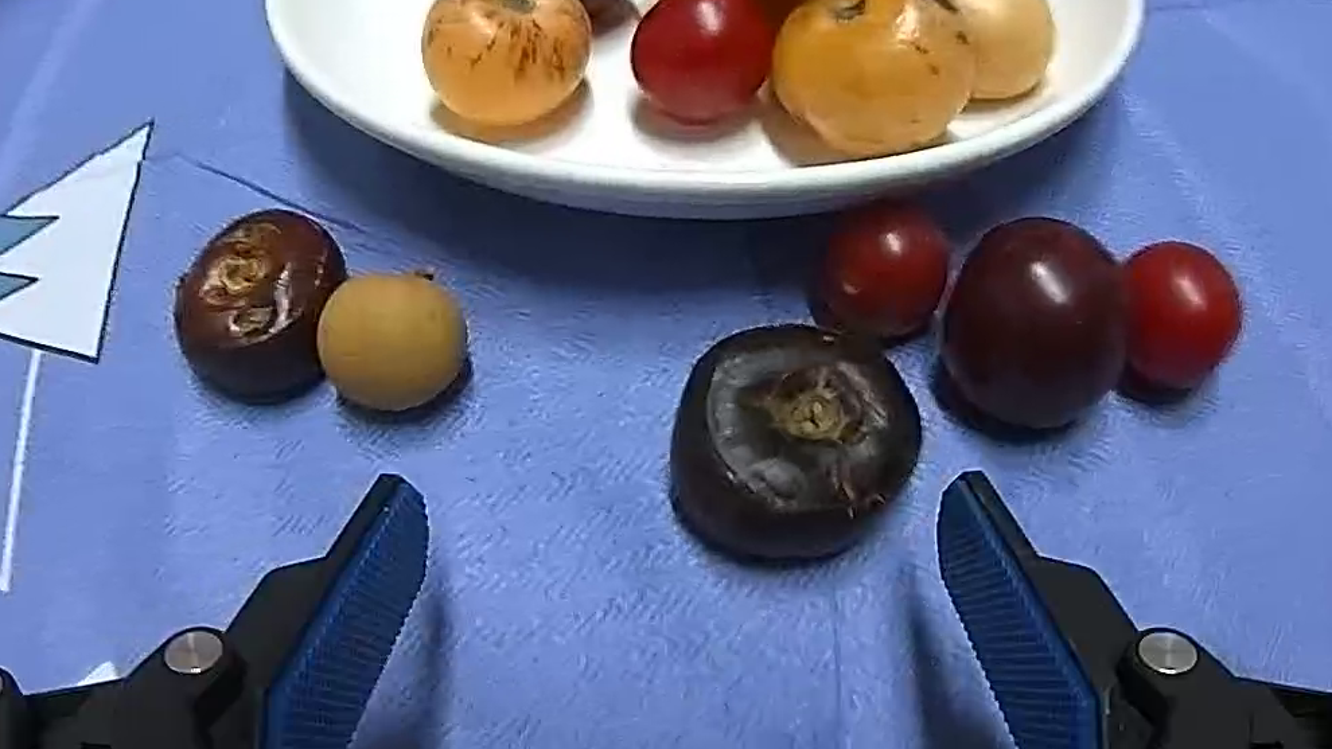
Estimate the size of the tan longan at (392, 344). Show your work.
Actual size ~ 2.7 cm
Edges: (390, 274), (395, 415)
Size in pixels = sqrt((395 - 390)**2 + (415 - 274)**2) = 141 px
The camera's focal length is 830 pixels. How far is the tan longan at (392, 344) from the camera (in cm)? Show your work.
Distance from the camera = focal length * actual size / size in pixels = 830 * 2.7 / 141 = 15.9 cm
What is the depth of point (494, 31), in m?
0.17
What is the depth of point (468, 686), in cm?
12.5
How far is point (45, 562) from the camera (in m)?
0.13
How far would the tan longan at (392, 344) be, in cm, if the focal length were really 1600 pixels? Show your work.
Distance from the camera = focal length * actual size / size in pixels = 1600 * 2.7 / 141 = 30.6 cm
